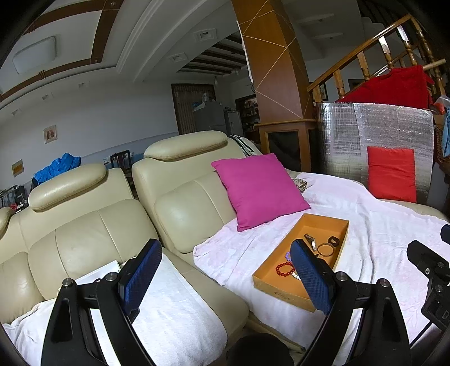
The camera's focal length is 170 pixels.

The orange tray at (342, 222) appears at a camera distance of 52.9 centimeters.
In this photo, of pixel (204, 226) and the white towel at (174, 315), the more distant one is pixel (204, 226).
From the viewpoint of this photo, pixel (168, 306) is 40.0 centimeters away.
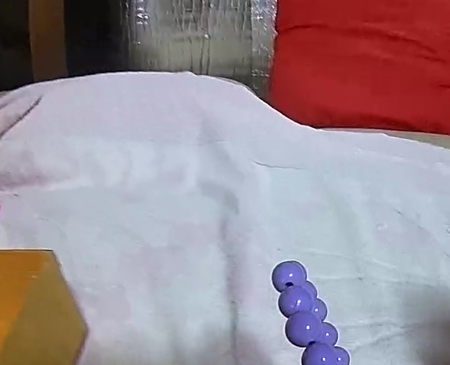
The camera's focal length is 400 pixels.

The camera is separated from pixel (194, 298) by 26.1 centimeters.
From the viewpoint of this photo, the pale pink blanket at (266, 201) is 37.5 centimeters away.
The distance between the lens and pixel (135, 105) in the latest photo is 55.8 centimeters.
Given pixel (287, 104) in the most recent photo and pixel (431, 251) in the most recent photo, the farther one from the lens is pixel (287, 104) in the most recent photo.
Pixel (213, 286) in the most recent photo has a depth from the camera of 26.9 centimeters.
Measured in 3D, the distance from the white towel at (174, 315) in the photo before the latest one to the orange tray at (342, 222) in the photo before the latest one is 63.5 centimeters.
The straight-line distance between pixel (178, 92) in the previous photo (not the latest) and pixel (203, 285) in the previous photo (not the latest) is 492.4 centimeters.
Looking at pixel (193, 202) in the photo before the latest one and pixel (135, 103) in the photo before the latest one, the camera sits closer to pixel (193, 202) in the photo before the latest one.
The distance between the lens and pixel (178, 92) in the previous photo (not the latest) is 411.1 centimeters.
